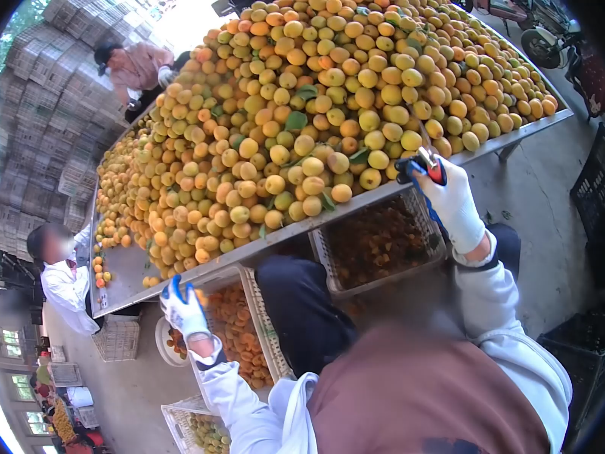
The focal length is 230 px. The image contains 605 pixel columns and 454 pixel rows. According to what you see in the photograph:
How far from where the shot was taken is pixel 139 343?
1168 millimetres

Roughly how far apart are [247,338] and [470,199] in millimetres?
859

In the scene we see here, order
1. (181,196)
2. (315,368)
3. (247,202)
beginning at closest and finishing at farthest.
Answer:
(315,368) → (247,202) → (181,196)

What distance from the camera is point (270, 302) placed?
0.44 m

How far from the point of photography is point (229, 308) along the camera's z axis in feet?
2.90

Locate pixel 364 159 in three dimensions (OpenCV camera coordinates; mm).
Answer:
(128, -140, 457)

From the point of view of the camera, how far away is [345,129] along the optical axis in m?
0.47

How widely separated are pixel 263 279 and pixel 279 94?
0.42 meters

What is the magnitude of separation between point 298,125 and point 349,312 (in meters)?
0.67

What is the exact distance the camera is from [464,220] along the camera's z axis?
0.25 meters

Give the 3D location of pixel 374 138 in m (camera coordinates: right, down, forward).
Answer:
(0.147, -0.180, 0.433)

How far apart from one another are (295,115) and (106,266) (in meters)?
1.13

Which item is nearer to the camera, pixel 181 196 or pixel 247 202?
pixel 247 202

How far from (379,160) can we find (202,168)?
18.12 inches

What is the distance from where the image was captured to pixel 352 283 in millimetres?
780

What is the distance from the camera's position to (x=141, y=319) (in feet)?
3.84

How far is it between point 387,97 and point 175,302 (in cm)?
62.1

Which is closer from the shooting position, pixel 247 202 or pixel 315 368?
pixel 315 368

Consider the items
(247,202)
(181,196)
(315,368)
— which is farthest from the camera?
(181,196)

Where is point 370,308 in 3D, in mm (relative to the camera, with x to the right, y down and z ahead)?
(269, 317, 847)

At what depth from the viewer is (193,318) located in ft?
1.34

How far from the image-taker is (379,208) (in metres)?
0.82
